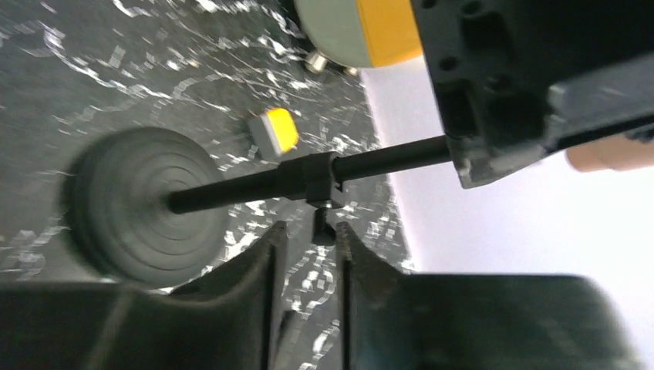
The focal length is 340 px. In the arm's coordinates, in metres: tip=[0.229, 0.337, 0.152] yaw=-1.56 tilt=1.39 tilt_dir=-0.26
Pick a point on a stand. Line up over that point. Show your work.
Stand: pixel (231, 185)
Spot straight below the gripper: (146, 259)
Gap right in the picture ~ 0.000 m
Gap up in the picture ~ 0.035 m
Picture right, in the arm's axes = (cos(yaw), sin(yaw)) = (cos(-1.56), sin(-1.56)) = (0.011, -1.000)
Picture up, in the arm's axes = (-sin(yaw), cos(yaw)) = (1.000, 0.011)
Move = gap right * picture right + gap up * picture up = 0.000 * (0.011, -1.000) + 0.035 * (1.000, 0.011) = (0.035, 0.000) m
Goal = tip + move = (0.229, 0.337) + (0.035, 0.000) = (0.264, 0.337) m
Length of the move = sqrt(0.035**2 + 0.000**2) = 0.035 m
Lined up to begin with (within 0.02 m)? 0.035 >= 0.02, so no
